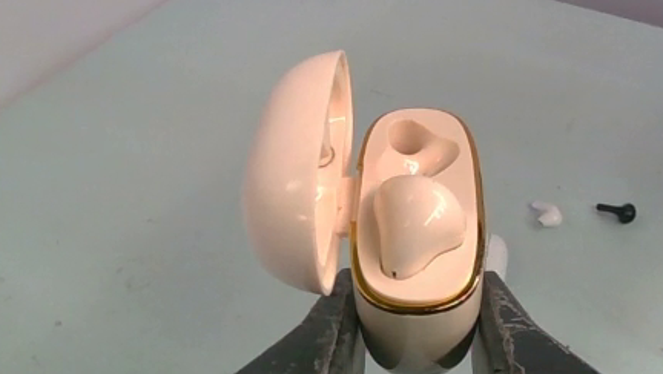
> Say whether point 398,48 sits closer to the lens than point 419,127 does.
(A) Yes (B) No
B
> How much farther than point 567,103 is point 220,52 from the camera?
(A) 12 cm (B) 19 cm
A
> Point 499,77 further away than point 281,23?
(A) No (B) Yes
A
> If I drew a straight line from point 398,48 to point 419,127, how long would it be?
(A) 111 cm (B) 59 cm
B
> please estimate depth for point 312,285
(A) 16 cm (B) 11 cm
B
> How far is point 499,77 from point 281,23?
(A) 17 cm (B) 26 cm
B
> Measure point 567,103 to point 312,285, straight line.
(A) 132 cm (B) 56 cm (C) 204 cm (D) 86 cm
B
